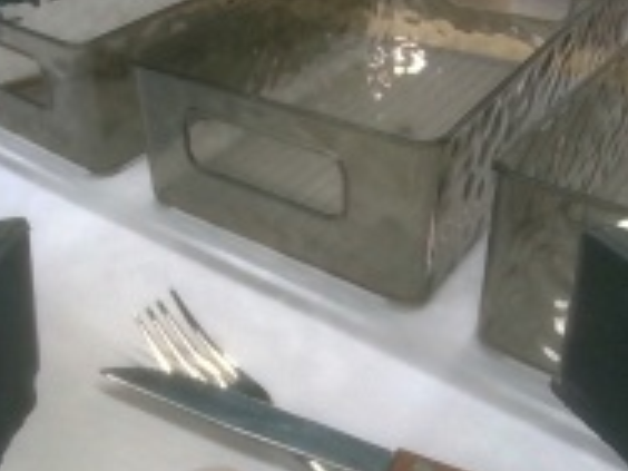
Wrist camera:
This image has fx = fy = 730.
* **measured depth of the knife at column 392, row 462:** 23 centimeters
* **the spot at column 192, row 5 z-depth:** 39 centimeters
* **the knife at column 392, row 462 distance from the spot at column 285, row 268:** 11 centimeters
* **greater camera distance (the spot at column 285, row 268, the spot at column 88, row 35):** the spot at column 88, row 35
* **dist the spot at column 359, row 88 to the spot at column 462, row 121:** 20 centimeters
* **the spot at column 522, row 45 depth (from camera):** 49 centimeters
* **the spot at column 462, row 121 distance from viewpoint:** 26 centimeters
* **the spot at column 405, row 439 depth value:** 25 centimeters
